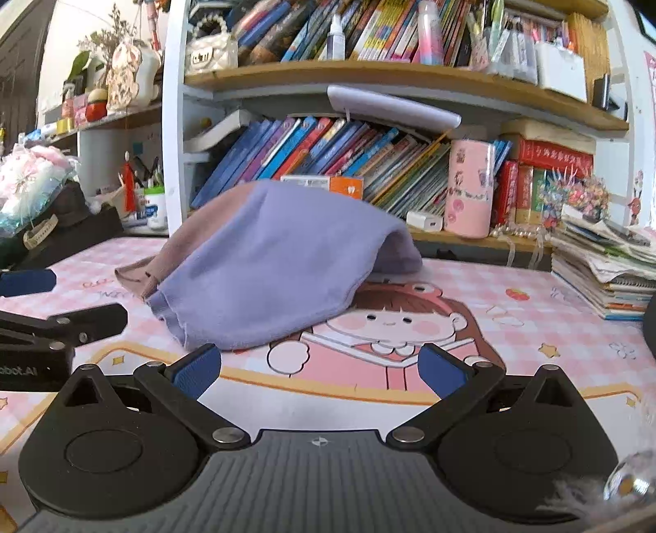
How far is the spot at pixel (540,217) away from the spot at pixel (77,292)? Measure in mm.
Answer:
Roughly 809 mm.
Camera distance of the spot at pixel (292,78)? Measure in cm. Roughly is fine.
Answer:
Approximately 50 cm.
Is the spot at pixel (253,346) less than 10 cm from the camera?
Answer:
nope
